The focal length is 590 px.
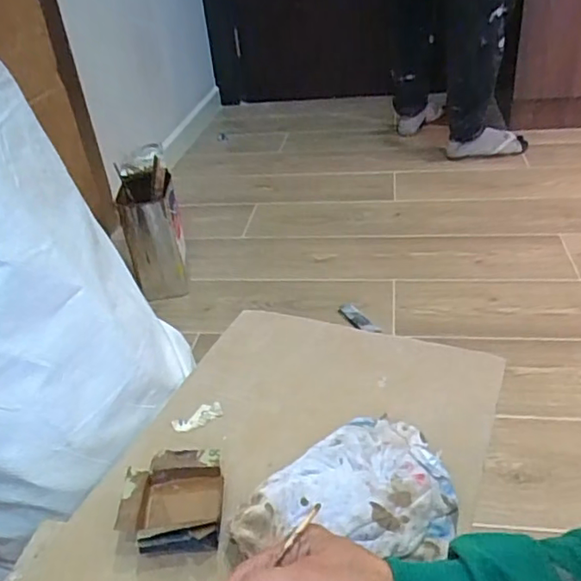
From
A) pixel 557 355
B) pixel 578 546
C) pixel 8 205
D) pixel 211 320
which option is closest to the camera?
pixel 578 546

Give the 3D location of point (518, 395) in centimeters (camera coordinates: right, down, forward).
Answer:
(38.7, 17.8, 99.2)

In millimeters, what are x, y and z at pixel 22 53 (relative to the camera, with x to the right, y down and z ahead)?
(-455, -402, 994)

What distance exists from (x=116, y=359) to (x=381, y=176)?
4.529 feet

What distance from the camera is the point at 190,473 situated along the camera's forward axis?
48.6cm

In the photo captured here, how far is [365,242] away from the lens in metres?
1.479

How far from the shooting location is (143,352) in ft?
2.128

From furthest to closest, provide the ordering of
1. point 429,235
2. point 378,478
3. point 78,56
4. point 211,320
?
point 78,56
point 429,235
point 211,320
point 378,478

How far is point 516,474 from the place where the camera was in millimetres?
868

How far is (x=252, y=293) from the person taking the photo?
130.2cm

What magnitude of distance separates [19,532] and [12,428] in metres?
0.120

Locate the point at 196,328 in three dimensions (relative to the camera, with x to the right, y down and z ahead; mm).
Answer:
(-197, 80, 1220)

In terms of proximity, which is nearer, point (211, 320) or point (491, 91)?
point (211, 320)

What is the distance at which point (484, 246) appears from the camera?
1.405m

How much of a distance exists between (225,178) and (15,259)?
4.393ft

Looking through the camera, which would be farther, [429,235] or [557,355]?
[429,235]

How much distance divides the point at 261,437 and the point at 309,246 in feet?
3.124

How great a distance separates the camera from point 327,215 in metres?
1.629

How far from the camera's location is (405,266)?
136.2cm

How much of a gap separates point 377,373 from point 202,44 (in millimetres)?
1774

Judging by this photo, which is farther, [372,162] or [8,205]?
[372,162]

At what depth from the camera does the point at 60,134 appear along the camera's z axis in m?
1.138

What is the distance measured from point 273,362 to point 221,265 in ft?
2.749
